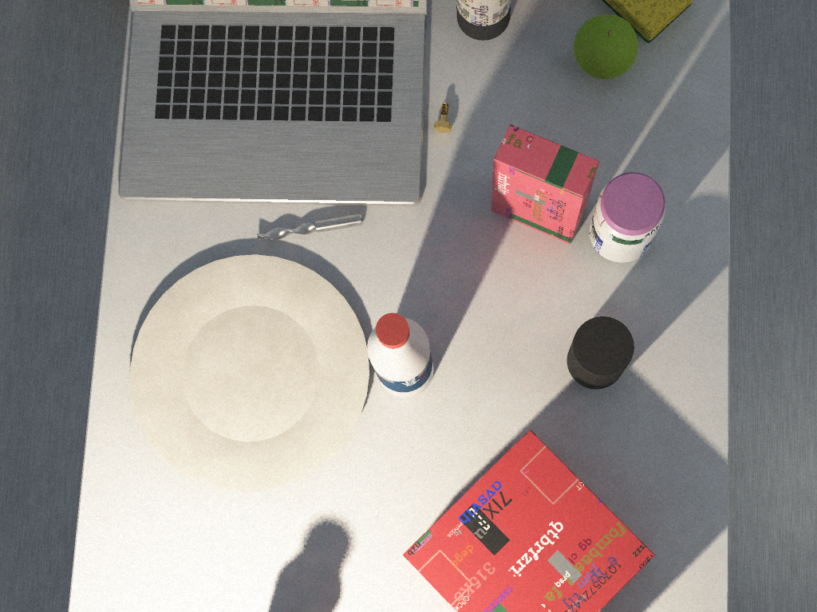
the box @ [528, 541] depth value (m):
1.3
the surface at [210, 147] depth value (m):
1.5
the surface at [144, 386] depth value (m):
1.4
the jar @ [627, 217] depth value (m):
1.3
